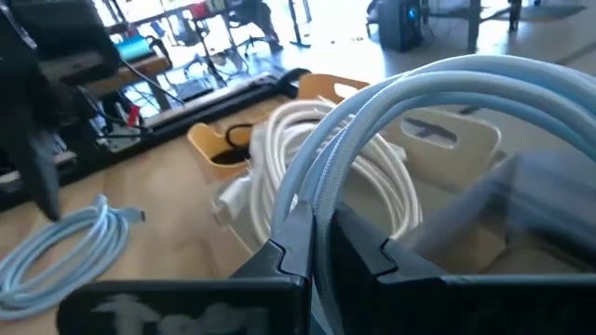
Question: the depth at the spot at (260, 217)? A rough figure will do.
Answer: 20 centimeters

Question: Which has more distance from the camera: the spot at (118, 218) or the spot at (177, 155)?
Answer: the spot at (177, 155)

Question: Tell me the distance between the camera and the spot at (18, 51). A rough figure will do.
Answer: 15 centimeters

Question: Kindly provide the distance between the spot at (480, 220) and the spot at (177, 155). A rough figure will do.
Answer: 44 centimeters

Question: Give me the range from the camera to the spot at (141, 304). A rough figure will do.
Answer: 4 centimeters

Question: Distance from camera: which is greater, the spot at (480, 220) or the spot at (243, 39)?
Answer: the spot at (243, 39)

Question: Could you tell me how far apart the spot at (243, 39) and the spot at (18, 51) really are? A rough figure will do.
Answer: 406 centimeters

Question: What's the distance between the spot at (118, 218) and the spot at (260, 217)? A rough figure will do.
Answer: 26 centimeters

